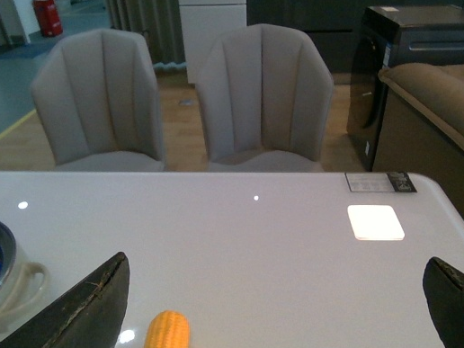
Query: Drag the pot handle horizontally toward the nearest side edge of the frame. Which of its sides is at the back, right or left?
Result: right
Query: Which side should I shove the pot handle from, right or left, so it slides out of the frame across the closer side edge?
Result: right
